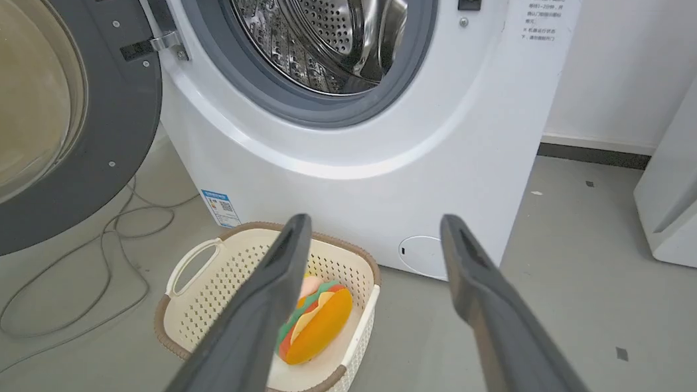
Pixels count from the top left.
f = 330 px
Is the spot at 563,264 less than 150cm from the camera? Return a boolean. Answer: True
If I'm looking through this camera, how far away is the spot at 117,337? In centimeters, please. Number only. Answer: 62.4
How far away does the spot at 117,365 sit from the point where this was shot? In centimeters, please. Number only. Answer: 58.0
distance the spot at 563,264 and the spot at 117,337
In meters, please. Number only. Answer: 0.872
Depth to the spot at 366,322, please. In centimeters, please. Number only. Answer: 40.3
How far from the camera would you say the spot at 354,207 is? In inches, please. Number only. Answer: 21.7
